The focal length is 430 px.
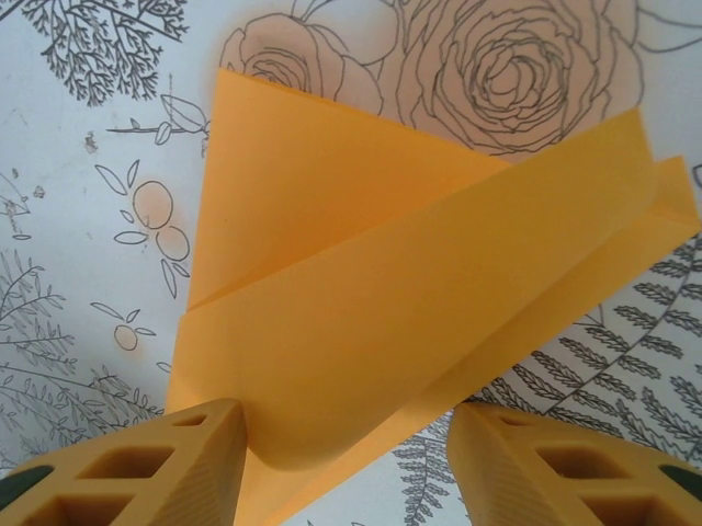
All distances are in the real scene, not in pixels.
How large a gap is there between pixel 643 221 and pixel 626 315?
16mm

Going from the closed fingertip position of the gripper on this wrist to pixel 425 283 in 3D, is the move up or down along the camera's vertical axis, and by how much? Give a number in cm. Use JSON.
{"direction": "up", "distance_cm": 3.0}

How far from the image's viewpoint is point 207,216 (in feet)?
0.31

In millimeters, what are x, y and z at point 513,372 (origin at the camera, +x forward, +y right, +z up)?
(83, 31, -21)

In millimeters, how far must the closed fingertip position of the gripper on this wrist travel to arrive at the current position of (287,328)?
25

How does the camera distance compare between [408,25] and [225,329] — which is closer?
[408,25]

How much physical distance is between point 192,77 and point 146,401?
0.09 meters

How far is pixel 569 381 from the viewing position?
0.08 metres

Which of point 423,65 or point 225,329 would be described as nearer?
point 423,65

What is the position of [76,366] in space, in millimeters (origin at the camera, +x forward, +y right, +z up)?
(133, -86, -33)

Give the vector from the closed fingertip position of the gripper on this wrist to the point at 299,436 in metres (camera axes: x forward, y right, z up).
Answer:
(0.001, -0.012, -0.004)

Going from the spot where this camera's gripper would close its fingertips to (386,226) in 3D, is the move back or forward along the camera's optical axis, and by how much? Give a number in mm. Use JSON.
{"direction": "back", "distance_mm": 17}

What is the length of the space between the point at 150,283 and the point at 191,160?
0.04 metres

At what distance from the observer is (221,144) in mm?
89

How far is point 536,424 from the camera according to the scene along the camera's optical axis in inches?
3.02

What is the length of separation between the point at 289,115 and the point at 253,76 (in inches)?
0.44

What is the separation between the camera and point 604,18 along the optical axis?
62 mm

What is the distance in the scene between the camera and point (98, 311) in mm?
121

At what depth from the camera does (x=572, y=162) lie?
66mm

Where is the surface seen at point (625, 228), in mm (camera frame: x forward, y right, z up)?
(68, 43, 5)

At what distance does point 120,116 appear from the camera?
0.10 m

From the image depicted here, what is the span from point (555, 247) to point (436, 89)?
33mm

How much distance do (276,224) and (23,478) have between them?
0.06m

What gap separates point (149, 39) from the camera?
0.09 m
